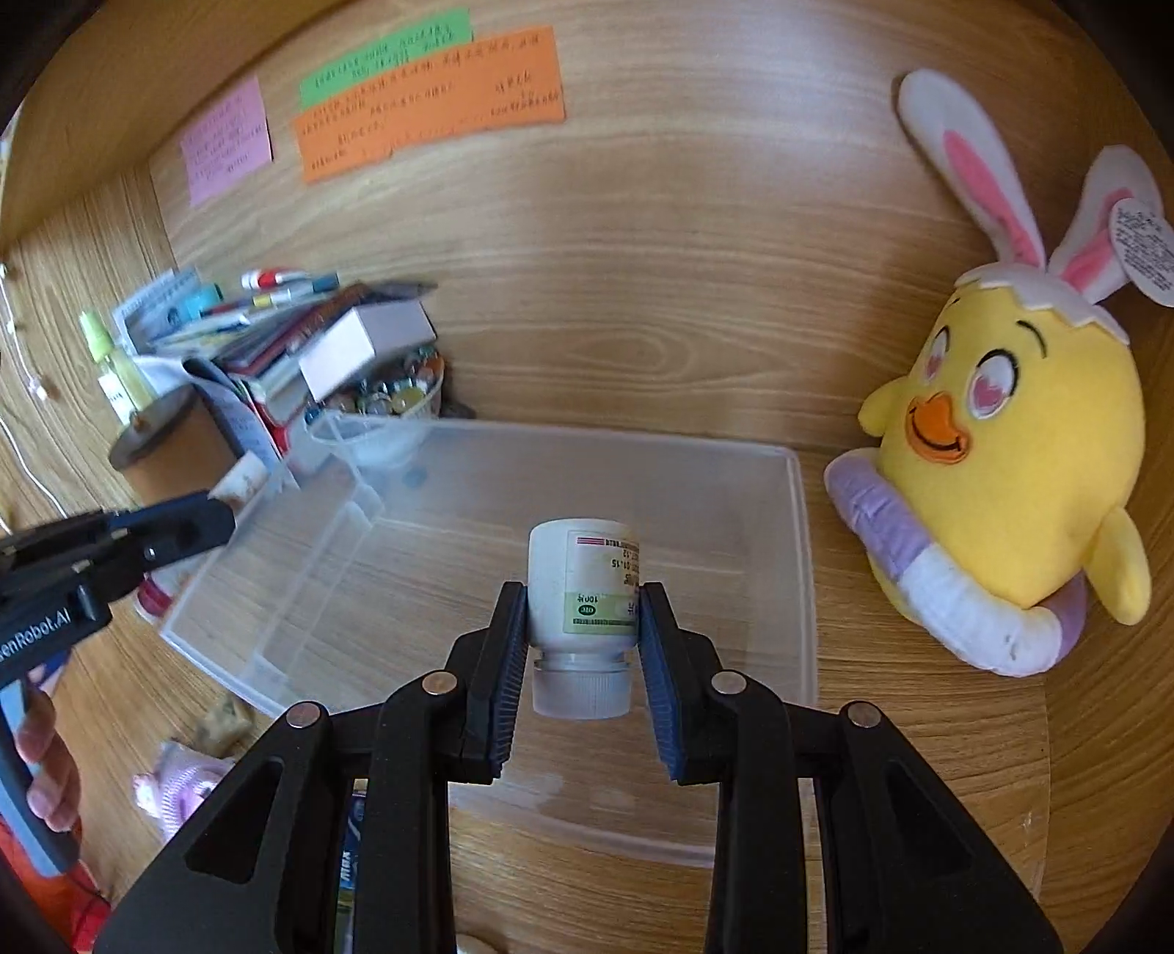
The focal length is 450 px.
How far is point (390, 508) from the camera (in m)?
0.278
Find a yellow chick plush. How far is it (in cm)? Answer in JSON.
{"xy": [943, 534], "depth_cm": 13.1}
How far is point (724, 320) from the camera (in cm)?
24.9
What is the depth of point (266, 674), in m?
0.190
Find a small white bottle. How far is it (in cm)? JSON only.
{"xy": [585, 564], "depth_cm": 10.7}
